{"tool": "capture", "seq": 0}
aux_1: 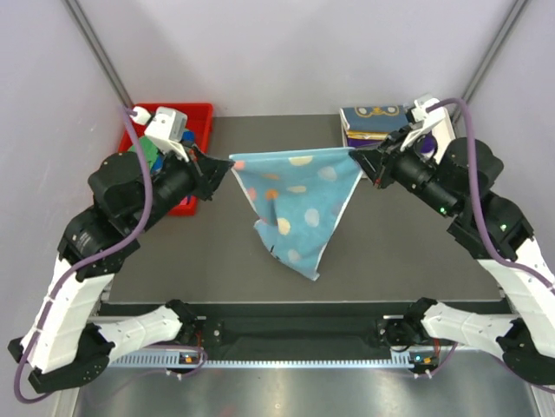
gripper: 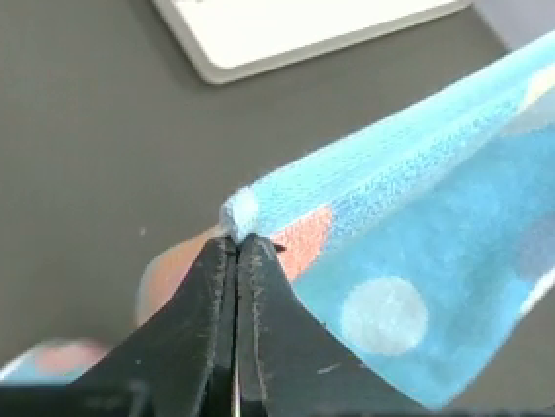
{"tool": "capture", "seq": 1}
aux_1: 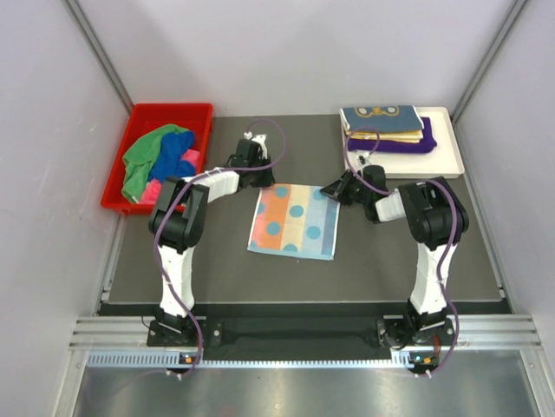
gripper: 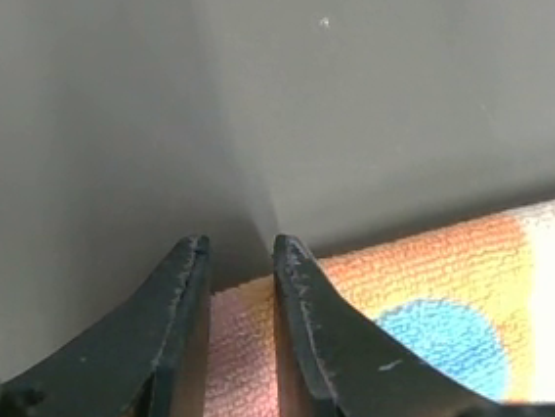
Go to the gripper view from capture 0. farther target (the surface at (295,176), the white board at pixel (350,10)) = white board at pixel (350,10)
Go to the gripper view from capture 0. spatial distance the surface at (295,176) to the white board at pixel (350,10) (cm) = 69.9
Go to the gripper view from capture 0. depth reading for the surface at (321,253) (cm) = 16.4
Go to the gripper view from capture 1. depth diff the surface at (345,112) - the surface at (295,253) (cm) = 2.5
